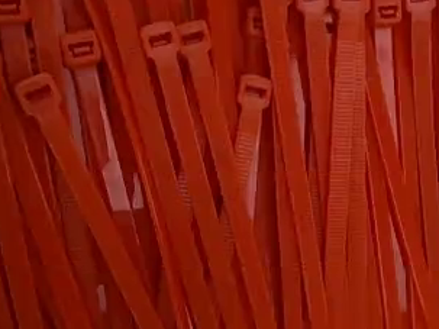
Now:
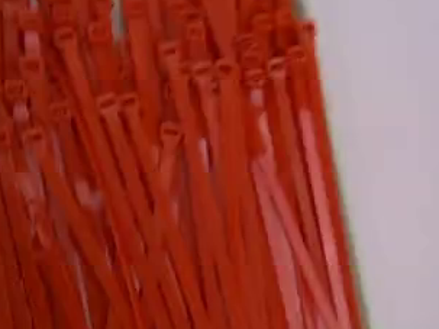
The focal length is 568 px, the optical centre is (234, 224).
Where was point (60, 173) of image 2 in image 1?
[78, 152]
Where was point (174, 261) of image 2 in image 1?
[247, 292]
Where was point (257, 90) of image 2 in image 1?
[385, 29]
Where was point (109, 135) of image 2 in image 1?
[159, 92]
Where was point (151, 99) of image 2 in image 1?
[227, 34]
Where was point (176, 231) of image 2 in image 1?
[252, 246]
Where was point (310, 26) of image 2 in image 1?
out of view
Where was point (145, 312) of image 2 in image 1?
out of view
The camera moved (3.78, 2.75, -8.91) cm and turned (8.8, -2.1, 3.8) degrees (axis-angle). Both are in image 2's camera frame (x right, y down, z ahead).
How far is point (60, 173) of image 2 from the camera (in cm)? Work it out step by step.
Same point in image 1: (78, 152)
Lens distortion: small
Without the rotation = (78, 152) rotated by (-8.8, 2.1, -3.8) degrees = (100, 249)
Shift in y = 249 - 173 = 76 px
Pixels from centre = 249 - 224 = 25 px
Depth = (focal length × move down - pixels from centre × move ahead) / shift = (568 × 2.75 - 25 × (-8.91)) / 76 = (1562 - (-222.75)) / 76 = 1784.75 / 76 = 23.5 cm
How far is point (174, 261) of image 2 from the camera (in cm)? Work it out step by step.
Same point in image 1: (247, 292)
Lens distortion: small
Without the rotation = (247, 292) rotated by (-8.8, 2.1, -3.8) degrees = (276, 381)
Shift in y = 381 - 261 = 120 px
Pixels from centre = 381 - 224 = 157 px
Depth = (focal length × move down - pixels from centre × move ahead) / shift = (568 × 2.75 - 157 × (-8.91)) / 120 = (1562 - (-1398.87)) / 120 = 2960.87 / 120 = 24.7 cm
